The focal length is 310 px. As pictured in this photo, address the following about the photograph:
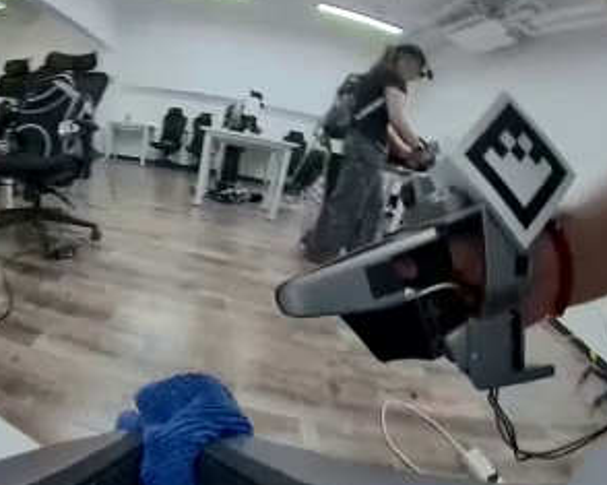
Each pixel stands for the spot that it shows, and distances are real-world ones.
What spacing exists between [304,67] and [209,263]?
16.553 ft

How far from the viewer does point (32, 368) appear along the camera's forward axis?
551mm

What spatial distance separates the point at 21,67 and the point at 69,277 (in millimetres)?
2401

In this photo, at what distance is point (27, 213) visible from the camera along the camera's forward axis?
1166 mm

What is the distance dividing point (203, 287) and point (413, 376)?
978 millimetres

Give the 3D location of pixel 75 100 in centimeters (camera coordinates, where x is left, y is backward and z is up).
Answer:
(100.9, -115.9, 73.9)

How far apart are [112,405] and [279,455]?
75.1 cm

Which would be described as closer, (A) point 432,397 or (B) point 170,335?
(B) point 170,335

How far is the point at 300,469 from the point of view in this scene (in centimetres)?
7.1

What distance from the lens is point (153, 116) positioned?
5206 mm

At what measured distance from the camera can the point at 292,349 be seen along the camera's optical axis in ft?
3.787

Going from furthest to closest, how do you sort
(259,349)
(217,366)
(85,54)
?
(85,54) > (259,349) > (217,366)

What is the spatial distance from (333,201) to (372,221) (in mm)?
301

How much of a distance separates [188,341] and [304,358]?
1.419 feet

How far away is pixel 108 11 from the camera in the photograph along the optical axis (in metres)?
3.986

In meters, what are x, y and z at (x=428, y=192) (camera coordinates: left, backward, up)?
(-0.086, -0.228, 0.034)

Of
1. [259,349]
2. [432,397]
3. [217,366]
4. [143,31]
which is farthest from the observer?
[143,31]

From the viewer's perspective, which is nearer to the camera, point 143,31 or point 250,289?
point 250,289

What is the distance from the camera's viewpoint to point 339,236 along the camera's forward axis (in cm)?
218.6

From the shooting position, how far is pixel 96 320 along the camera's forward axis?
0.847 m

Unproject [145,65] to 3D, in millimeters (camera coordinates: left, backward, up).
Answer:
(2519, -4775, 3321)

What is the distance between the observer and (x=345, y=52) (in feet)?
18.208

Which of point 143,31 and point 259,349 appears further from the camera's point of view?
point 143,31
